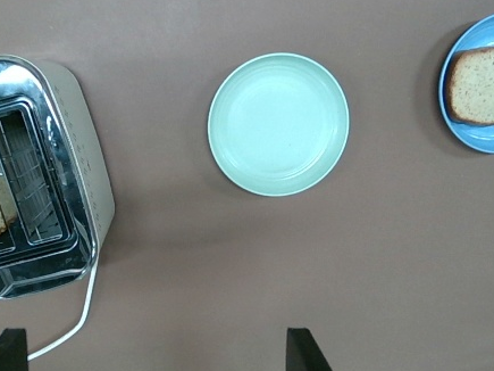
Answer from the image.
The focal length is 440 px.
### How wide must the gripper open to fit around the pale green plate at pixel column 277, row 124? Reply in plain English.
19.9 cm, roughly.

### So how far is the pale green plate at pixel column 277, row 124 from the toaster at pixel column 75, row 154? Reply in plain English.
Somewhere around 30.0 cm.

### Please tell me whether the blue plate at pixel column 488, row 138 or the toaster is farther from the camera. Reply in plain English.
Looks like the blue plate.

